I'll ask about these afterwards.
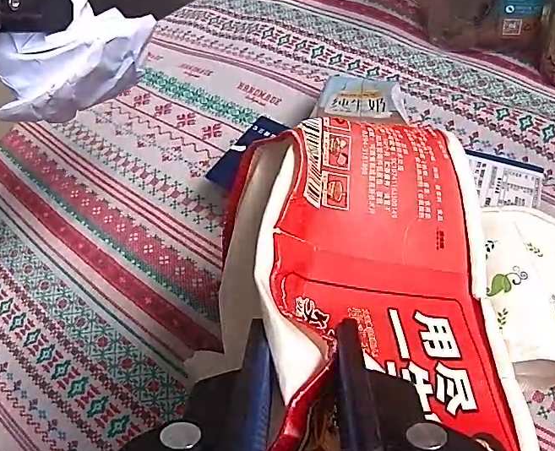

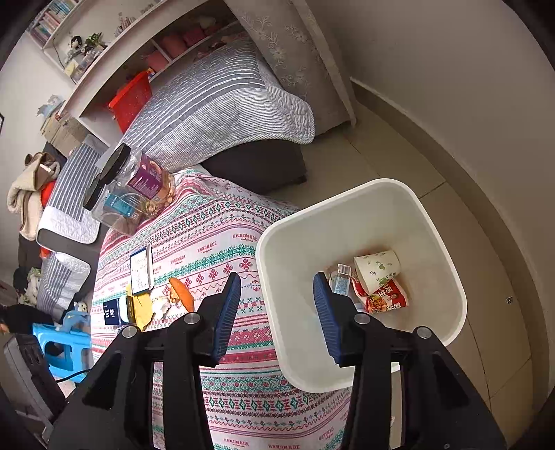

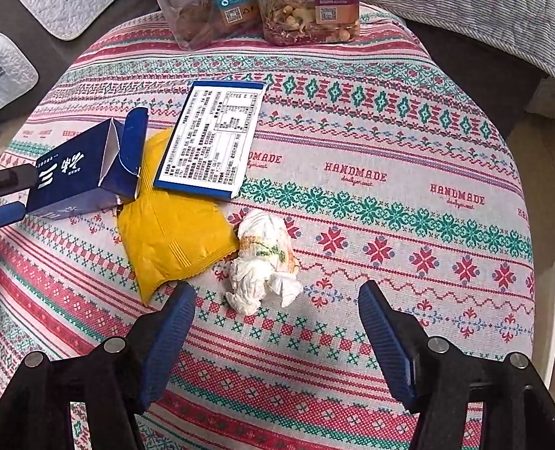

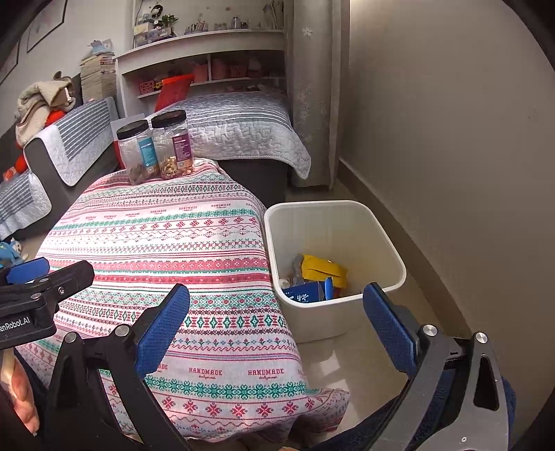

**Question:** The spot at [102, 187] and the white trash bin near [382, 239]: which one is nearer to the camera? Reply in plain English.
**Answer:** Depth-wise, of the spot at [102, 187] and the white trash bin near [382, 239], the nearer is the white trash bin near [382, 239].

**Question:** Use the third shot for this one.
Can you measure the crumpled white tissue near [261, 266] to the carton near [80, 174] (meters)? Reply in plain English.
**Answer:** Straight-line distance, the crumpled white tissue near [261, 266] to the carton near [80, 174]: 0.137 m.

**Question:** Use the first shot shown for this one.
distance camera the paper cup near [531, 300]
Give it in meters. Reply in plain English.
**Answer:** Looking through the camera, the paper cup near [531, 300] is about 0.209 m away.

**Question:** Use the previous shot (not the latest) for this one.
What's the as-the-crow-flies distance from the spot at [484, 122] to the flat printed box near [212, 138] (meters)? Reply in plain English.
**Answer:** Between the spot at [484, 122] and the flat printed box near [212, 138], the distance is 0.208 m.

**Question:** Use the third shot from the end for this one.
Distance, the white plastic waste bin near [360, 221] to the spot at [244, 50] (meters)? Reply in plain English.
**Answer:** The white plastic waste bin near [360, 221] and the spot at [244, 50] sit about 0.557 m from each other.

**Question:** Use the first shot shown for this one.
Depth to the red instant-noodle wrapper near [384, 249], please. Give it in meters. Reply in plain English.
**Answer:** The red instant-noodle wrapper near [384, 249] appears at a camera distance of 0.148 m.

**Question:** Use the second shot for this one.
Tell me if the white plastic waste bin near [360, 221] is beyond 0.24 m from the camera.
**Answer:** yes

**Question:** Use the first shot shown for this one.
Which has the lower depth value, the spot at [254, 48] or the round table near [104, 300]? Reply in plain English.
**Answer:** Looking at the spot at [254, 48] and the round table near [104, 300], what sits nearer the lens is the round table near [104, 300].

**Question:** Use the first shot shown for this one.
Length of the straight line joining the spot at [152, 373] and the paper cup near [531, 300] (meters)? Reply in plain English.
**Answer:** A straight line from the spot at [152, 373] to the paper cup near [531, 300] would be 0.201 m long.

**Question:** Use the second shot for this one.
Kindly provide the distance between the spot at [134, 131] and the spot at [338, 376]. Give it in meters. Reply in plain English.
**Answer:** A string stretched from the spot at [134, 131] to the spot at [338, 376] would measure 0.703 m.

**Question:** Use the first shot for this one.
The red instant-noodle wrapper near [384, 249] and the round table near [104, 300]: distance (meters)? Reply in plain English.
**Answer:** In the real scene, the red instant-noodle wrapper near [384, 249] and the round table near [104, 300] are separated by 0.213 m, point to point.

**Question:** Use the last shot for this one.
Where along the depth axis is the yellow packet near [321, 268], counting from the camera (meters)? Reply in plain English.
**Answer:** The range from the camera to the yellow packet near [321, 268] is 0.478 m.

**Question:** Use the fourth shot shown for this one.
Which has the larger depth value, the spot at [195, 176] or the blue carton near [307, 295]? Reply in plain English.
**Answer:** Of the spot at [195, 176] and the blue carton near [307, 295], the one sitting further away is the spot at [195, 176].

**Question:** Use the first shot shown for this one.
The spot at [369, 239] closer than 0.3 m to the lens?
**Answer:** yes

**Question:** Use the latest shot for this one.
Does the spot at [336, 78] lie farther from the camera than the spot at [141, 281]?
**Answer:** yes

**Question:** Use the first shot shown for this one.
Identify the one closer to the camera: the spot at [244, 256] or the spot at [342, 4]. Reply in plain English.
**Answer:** In the depth comparison of the spot at [244, 256] and the spot at [342, 4], the closer one is the spot at [244, 256].

